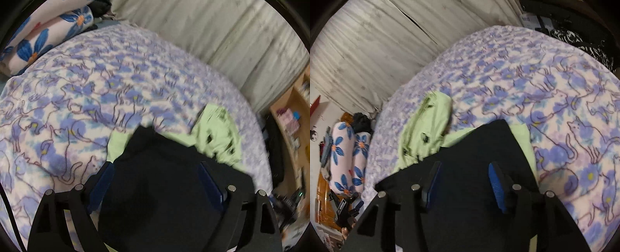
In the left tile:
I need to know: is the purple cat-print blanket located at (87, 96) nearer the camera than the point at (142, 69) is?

yes

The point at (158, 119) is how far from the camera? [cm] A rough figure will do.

The depth is 32 cm.

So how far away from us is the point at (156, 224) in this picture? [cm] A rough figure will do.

16 cm.

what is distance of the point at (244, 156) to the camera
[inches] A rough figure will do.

The point at (244, 156) sits about 17 in away.

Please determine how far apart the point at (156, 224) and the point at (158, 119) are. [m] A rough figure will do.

Close to 0.25 m.

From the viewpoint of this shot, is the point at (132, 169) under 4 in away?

no

